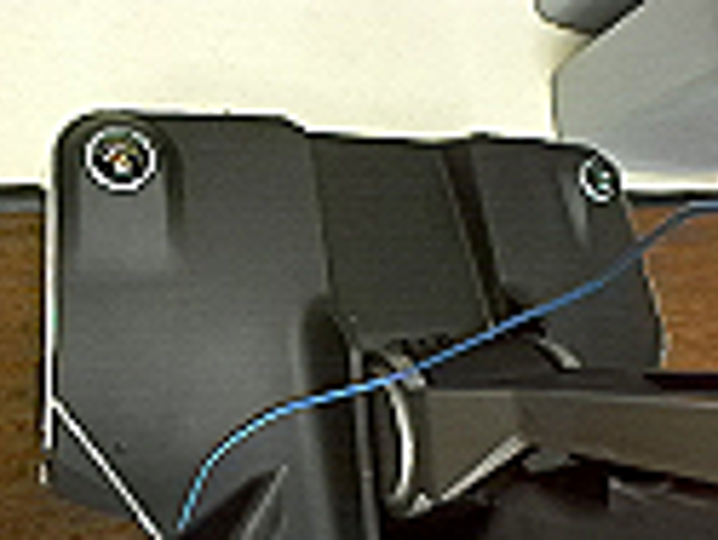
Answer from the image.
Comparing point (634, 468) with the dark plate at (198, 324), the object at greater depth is the dark plate at (198, 324).
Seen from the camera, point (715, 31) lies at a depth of 640 mm.
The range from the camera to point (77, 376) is 388 mm.
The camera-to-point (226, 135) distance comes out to 478 mm.
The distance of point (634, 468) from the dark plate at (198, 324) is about 320 mm.
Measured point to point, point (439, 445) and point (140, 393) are 229 mm apart.
